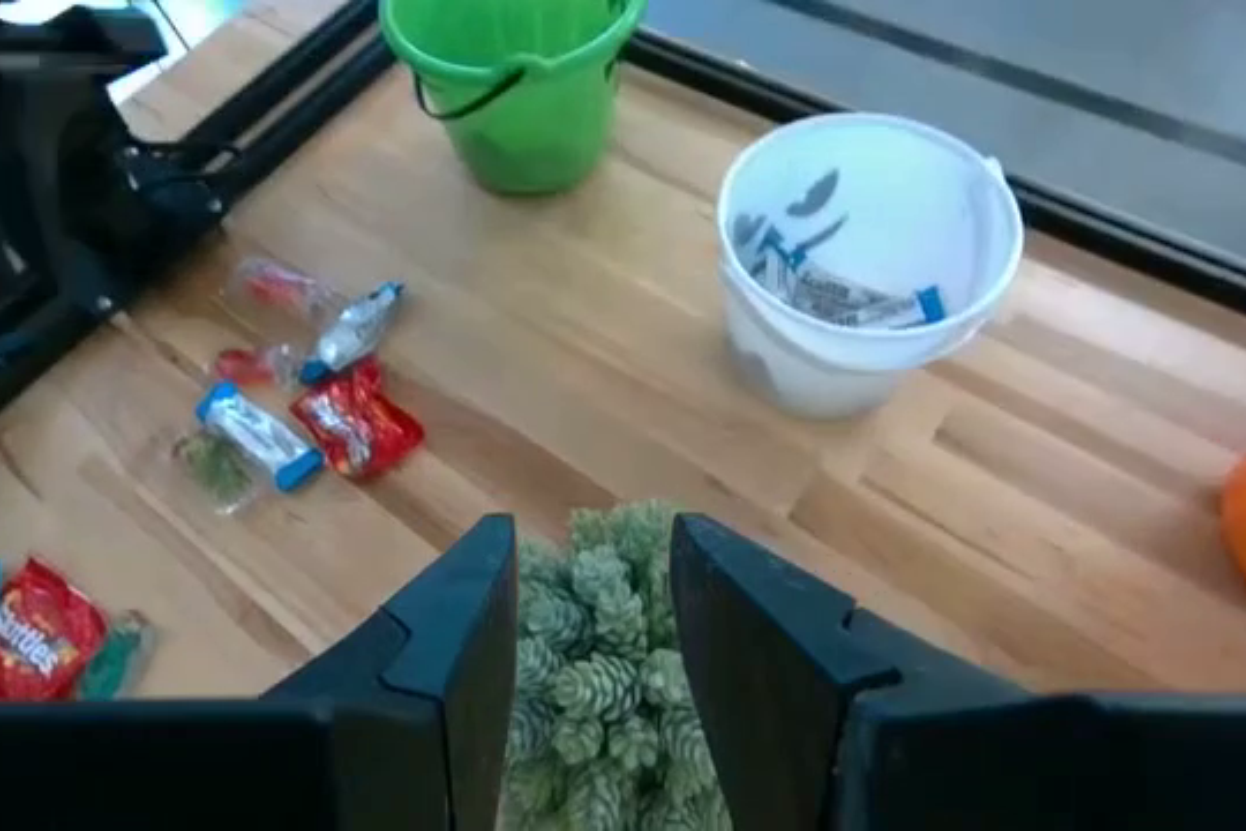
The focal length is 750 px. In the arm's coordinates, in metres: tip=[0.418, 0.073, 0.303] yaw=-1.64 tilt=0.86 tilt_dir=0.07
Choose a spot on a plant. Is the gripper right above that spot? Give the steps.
Plant: at (608, 762)
Going straight down, the gripper lands at: (641, 700)
Offset right in the picture: about -0.014 m
Offset up in the picture: about -0.020 m
Picture right, in the arm's axes = (cos(yaw), sin(yaw)) = (cos(-1.64), sin(-1.64)) = (-0.069, -0.998)
Picture up, in the arm's axes = (-sin(yaw), cos(yaw)) = (0.998, -0.069)
Move = offset right * picture right + offset up * picture up = -0.014 * (-0.069, -0.998) + (-0.020) * (0.998, -0.069) = (-0.019, 0.015) m
New position = tip + move = (0.418, 0.073) + (-0.019, 0.015) = (0.399, 0.088) m
Distance to move = sqrt((-0.019)^2 + 0.015^2) = 0.024 m
Lined up (within 0.02 m)? 0.024 >= 0.02, so no
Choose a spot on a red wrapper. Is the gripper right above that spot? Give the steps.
Red wrapper: at (368, 430)
Going straight down, the gripper lands at: (641, 700)
Offset right in the picture: about -0.161 m
Offset up in the picture: about 0.174 m
Picture right, in the arm's axes = (cos(yaw), sin(yaw)) = (cos(-1.64), sin(-1.64)) = (-0.069, -0.998)
Picture up, in the arm's axes = (-sin(yaw), cos(yaw)) = (0.998, -0.069)
Move = offset right * picture right + offset up * picture up = -0.161 * (-0.069, -0.998) + 0.174 * (0.998, -0.069) = (0.185, 0.149) m
New position = tip + move = (0.418, 0.073) + (0.185, 0.149) = (0.603, 0.222) m
Distance to move = sqrt(0.185^2 + 0.149^2) = 0.238 m
Lined up (within 0.02 m)? 0.238 >= 0.02, so no
